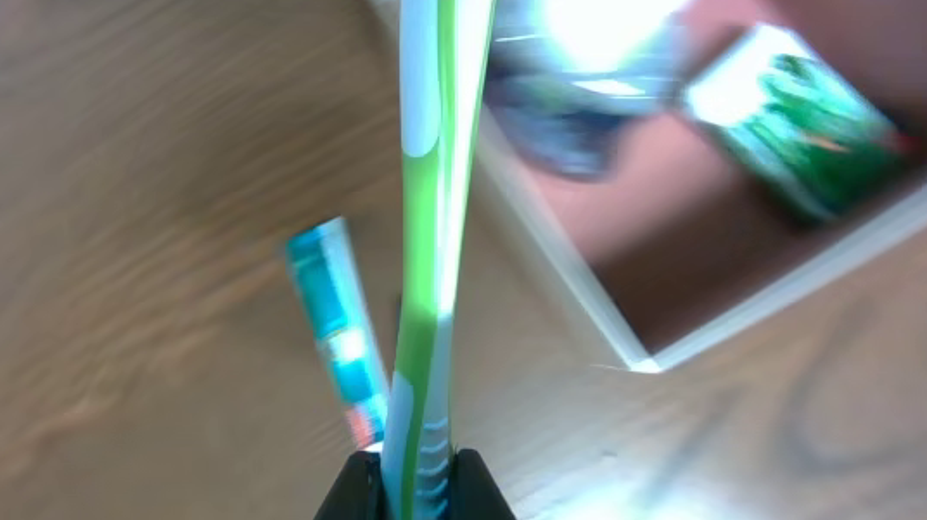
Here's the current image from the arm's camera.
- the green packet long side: 9.6 cm.
